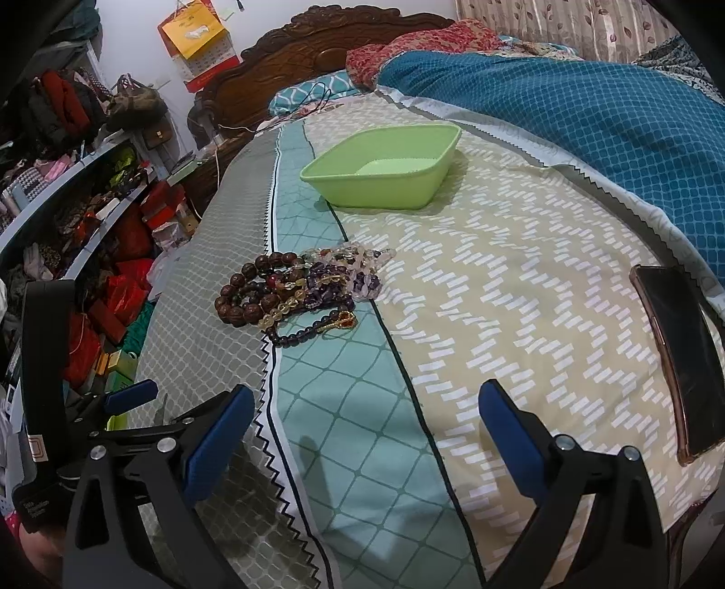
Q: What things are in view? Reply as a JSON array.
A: ["bed", "wooden headboard", "green plastic tub", "beads", "phone", "blue patterned cover", "curtain", "cluttered shelves", "hanging bags", "gripper"]
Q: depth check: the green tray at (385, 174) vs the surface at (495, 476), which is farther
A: The green tray at (385, 174) lies farther out.
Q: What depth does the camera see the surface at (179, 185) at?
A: 1169 mm or so.
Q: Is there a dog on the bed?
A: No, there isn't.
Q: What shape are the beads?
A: Mostly round.
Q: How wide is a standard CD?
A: A standard CD is 12 centimetres across.
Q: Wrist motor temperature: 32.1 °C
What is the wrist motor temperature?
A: 32.1 °C
